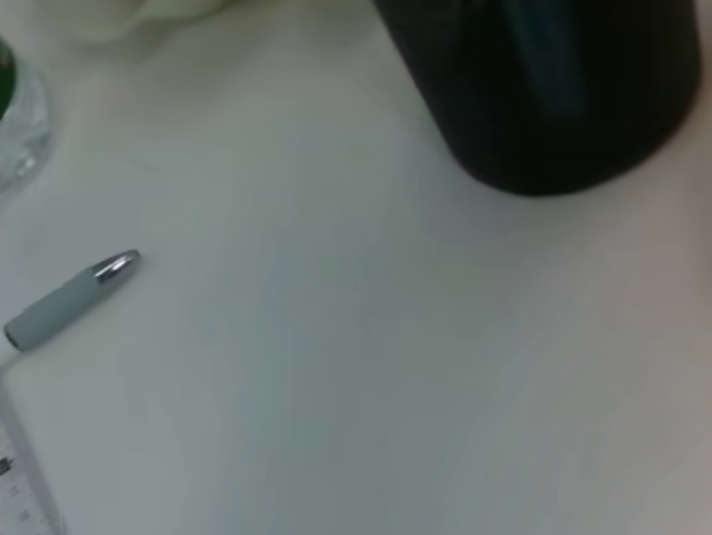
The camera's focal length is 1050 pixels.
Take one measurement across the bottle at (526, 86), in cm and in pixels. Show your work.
Actual size ≈ 8.2 cm
Edges: (417, 86), (698, 86)
Size in pixels = 698 − 417 = 281 px
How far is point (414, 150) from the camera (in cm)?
34.1
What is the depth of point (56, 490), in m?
0.357
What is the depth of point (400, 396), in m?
0.316
